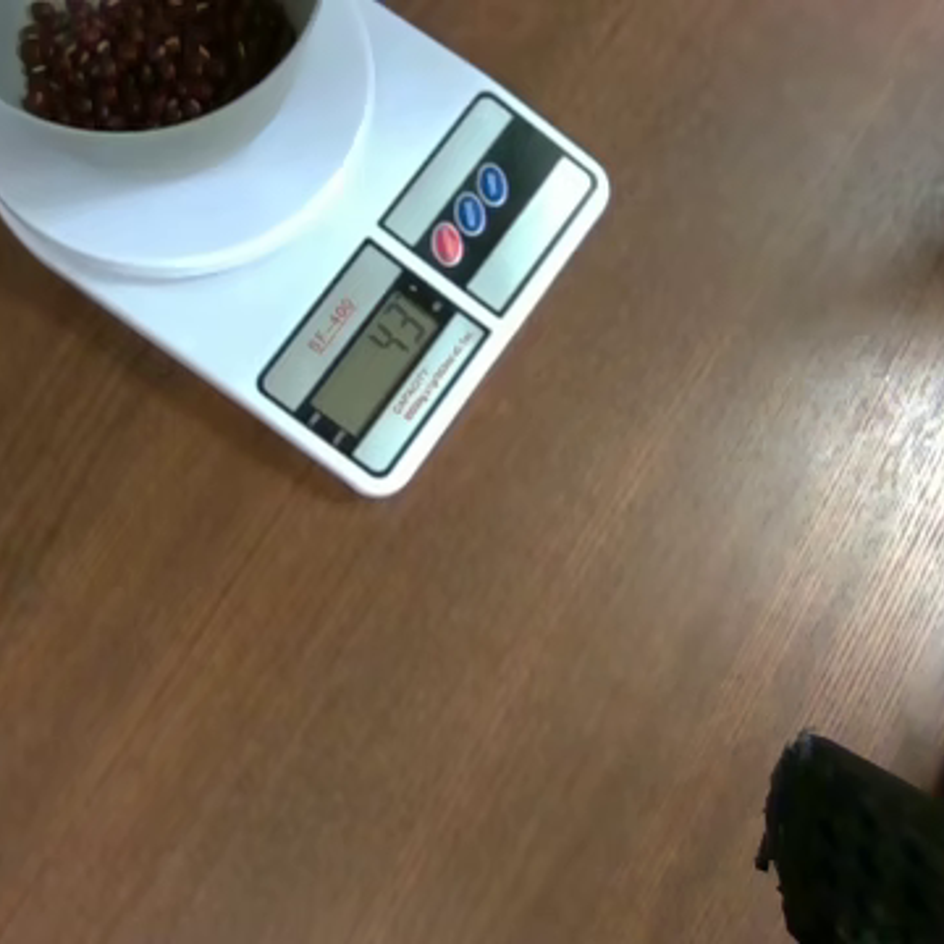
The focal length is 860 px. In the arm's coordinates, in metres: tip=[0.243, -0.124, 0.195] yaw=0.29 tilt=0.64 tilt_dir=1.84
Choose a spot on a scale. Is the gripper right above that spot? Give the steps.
Scale: at (329, 266)
Where the gripper would land: (375, 681)
Gap right in the picture ≈ -0.018 m
Gap up in the picture ≈ 0.143 m
Picture right, in the arm's axes = (cos(yaw), sin(yaw)) = (cos(0.29), sin(0.29)) = (0.958, 0.286)
Picture up, in the arm's axes = (-sin(yaw), cos(yaw)) = (-0.286, 0.958)
Move = gap right * picture right + gap up * picture up = -0.018 * (0.958, 0.286) + 0.143 * (-0.286, 0.958) = (-0.058, 0.132) m
Goal = tip + move = (0.243, -0.124) + (-0.058, 0.132) = (0.185, 0.008) m
Length of the move = sqrt((-0.058)^2 + 0.132^2) = 0.144 m
Lined up (within 0.02 m)? 0.144 >= 0.02, so no
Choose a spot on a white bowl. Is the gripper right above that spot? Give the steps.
White bowl: at (137, 156)
Where the gripper would land: (375, 681)
Gap right in the picture ≈ -0.072 m
Gap up in the picture ≈ 0.154 m
Picture right, in the arm's axes = (cos(yaw), sin(yaw)) = (cos(0.29), sin(0.29)) = (0.958, 0.286)
Picture up, in the arm's axes = (-sin(yaw), cos(yaw)) = (-0.286, 0.958)
Move = gap right * picture right + gap up * picture up = -0.072 * (0.958, 0.286) + 0.154 * (-0.286, 0.958) = (-0.113, 0.127) m
Goal = tip + move = (0.243, -0.124) + (-0.113, 0.127) = (0.130, 0.003) m
Length of the move = sqrt((-0.113)^2 + 0.127^2) = 0.170 m
Lined up (within 0.02 m)? 0.170 >= 0.02, so no
